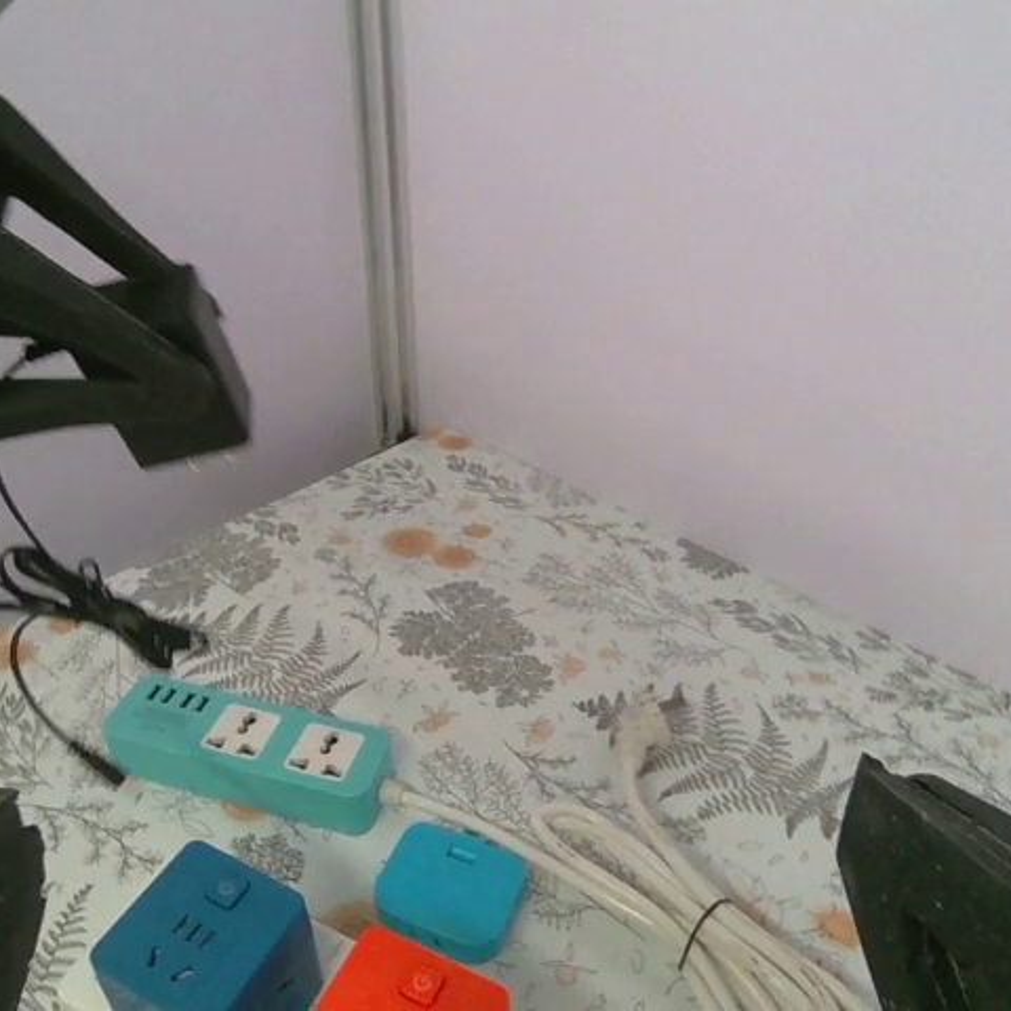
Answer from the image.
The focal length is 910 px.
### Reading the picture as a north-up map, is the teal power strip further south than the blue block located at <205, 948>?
No

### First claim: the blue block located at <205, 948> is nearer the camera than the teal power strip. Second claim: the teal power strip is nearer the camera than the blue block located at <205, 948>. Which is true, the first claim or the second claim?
The first claim

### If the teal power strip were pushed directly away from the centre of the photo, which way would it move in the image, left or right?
Left

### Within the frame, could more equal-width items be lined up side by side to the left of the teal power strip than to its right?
No

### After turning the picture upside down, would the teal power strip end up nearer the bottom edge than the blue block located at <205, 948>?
Yes

